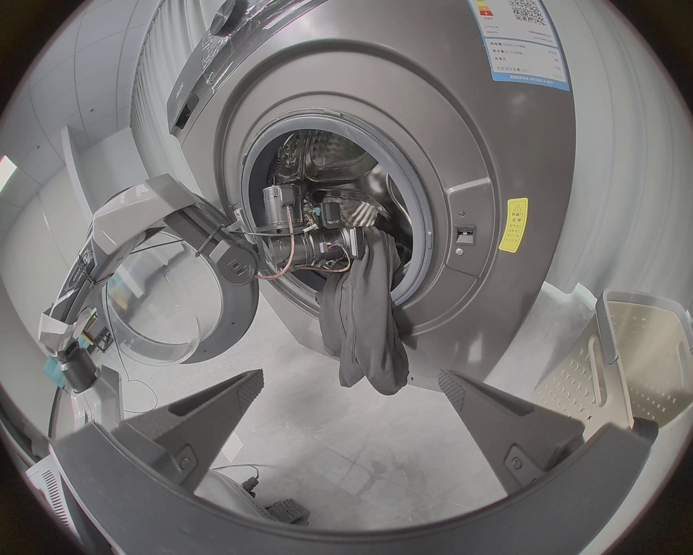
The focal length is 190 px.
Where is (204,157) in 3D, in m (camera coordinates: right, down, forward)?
(-0.270, -0.225, 0.261)

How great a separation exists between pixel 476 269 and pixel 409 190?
0.380ft

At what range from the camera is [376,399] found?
47.8 centimetres

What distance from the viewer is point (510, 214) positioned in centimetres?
13.1

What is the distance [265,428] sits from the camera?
464 millimetres

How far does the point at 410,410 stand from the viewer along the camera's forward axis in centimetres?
42.8

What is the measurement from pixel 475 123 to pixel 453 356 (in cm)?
34.7

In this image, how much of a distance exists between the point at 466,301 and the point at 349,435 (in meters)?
0.467

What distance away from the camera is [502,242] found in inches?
5.91

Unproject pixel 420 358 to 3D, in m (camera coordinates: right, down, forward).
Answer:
(0.152, 0.169, 0.356)

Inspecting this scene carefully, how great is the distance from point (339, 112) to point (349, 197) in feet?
1.299

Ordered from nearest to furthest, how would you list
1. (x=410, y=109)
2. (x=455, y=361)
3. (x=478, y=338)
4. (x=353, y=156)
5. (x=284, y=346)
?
(x=410, y=109)
(x=478, y=338)
(x=455, y=361)
(x=353, y=156)
(x=284, y=346)

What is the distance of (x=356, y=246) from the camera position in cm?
26.3

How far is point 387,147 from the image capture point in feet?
0.498

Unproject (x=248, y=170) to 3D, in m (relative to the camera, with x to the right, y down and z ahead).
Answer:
(-0.151, -0.164, 0.243)

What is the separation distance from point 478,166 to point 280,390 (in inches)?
29.17

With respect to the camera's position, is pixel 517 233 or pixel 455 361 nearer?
pixel 517 233

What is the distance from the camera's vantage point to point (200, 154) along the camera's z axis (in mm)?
260

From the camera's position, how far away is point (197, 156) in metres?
0.266

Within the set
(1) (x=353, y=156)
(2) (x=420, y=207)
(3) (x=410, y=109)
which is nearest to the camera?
(3) (x=410, y=109)

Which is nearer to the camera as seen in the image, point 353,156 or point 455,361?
point 455,361

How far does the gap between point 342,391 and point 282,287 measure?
365 mm

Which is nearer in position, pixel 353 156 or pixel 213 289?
pixel 213 289
